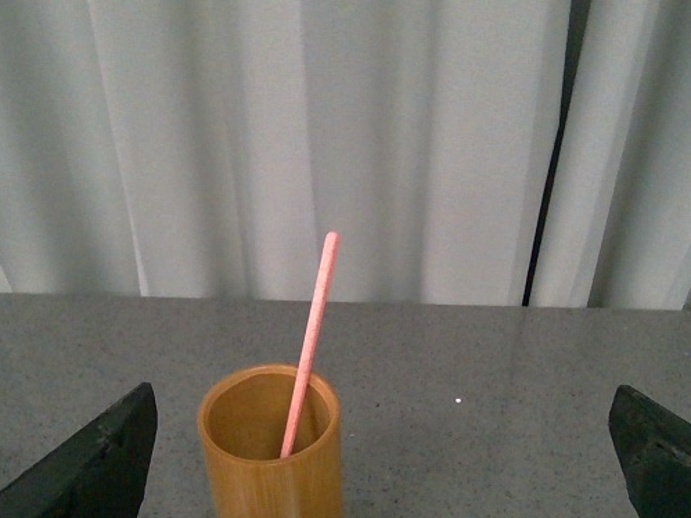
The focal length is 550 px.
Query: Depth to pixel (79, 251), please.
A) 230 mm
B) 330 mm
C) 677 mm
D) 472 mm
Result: C)
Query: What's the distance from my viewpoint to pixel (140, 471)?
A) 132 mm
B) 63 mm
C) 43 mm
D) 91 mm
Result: D)
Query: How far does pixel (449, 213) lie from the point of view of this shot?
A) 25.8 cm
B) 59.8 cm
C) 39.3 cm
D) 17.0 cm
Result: B)
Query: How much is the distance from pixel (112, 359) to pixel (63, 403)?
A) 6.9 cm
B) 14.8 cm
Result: A)
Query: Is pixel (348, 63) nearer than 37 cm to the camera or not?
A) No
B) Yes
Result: A)
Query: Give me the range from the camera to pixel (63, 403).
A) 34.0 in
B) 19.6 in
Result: B)
